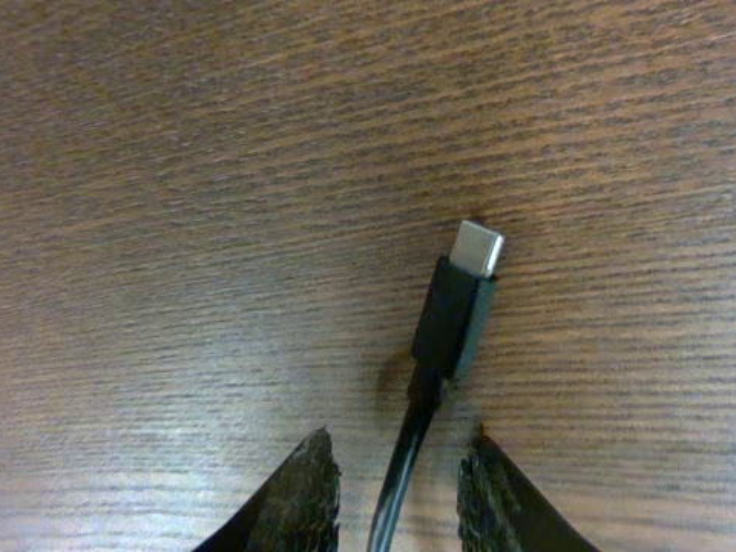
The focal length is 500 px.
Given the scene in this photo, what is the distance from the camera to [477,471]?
3.42 inches

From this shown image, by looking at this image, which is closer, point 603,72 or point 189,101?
point 603,72

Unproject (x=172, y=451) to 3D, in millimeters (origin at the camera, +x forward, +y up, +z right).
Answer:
(133, -46, -51)

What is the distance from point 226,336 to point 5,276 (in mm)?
68

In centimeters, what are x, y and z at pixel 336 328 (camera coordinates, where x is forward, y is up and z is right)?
(10.2, -1.1, -0.6)

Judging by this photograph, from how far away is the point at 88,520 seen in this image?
0.16 m

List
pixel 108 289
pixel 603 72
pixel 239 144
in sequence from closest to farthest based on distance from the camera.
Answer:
1. pixel 603 72
2. pixel 239 144
3. pixel 108 289

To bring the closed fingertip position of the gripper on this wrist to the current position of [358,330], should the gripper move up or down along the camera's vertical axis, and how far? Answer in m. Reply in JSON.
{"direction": "up", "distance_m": 0.024}

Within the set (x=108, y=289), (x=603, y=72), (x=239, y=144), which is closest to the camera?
(x=603, y=72)

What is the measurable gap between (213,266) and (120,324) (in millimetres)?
35

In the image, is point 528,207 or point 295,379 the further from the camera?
point 295,379

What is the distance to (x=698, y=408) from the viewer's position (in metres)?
0.08

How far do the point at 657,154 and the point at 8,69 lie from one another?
0.428 ft

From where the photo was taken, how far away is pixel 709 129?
6.7cm

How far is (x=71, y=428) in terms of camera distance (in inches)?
5.80

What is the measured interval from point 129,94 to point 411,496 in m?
0.10

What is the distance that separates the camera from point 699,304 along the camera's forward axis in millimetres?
74

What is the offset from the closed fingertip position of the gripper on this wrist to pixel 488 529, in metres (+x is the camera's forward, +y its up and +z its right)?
(-0.018, -0.006, 0.012)

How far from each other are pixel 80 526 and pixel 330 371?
0.384 feet

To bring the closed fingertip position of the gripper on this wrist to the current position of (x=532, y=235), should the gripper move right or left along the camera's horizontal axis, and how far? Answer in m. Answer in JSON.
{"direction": "right", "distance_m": 0.021}

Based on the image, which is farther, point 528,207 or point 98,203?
point 98,203

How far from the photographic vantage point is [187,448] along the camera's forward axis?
13.0cm

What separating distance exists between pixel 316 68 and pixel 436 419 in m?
0.07

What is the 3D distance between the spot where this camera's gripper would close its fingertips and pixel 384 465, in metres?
0.01

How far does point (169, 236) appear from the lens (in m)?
0.11

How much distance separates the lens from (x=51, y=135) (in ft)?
0.37

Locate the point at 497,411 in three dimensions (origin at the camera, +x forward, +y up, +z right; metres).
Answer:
(0.094, -0.026, 0.025)
